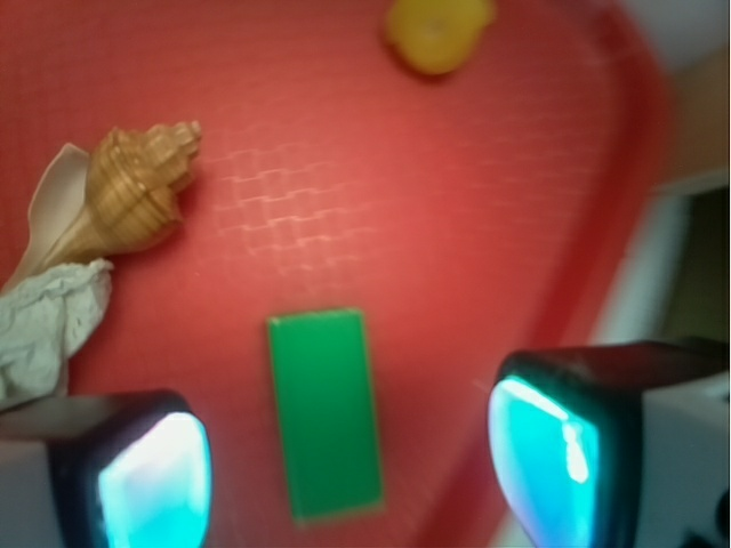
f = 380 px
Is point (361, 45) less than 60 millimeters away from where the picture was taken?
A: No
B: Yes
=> A: No
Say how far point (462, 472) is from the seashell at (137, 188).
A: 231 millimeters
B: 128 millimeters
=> B: 128 millimeters
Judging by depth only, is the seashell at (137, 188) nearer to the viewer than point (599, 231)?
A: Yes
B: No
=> A: Yes
